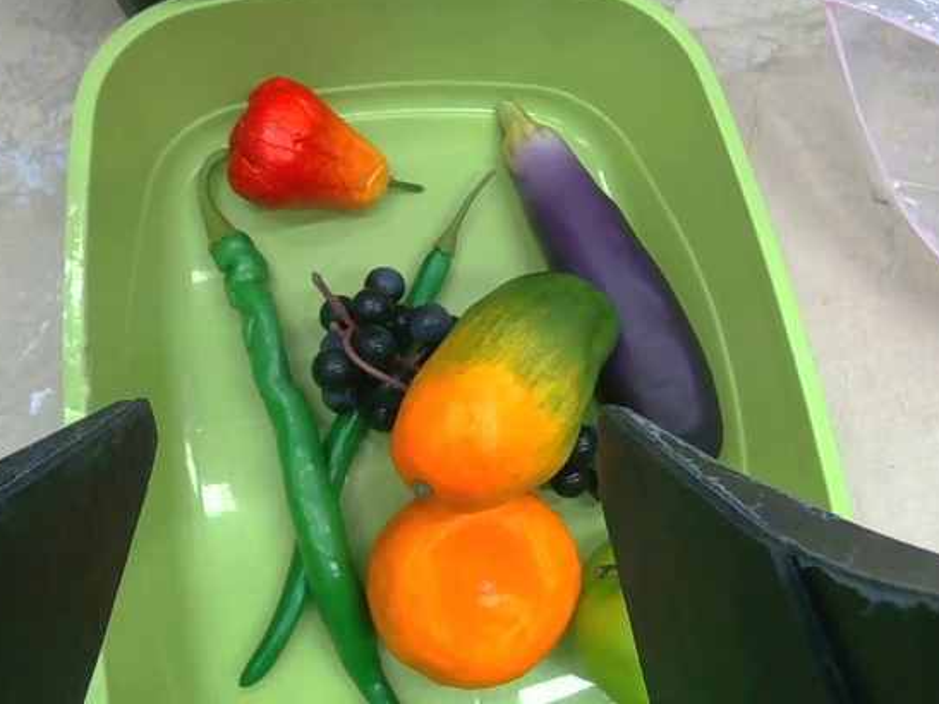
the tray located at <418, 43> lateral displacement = 1.1 cm to the right
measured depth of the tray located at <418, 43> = 35.8 cm
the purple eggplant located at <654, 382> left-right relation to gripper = right
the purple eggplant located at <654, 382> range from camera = 32.2 cm
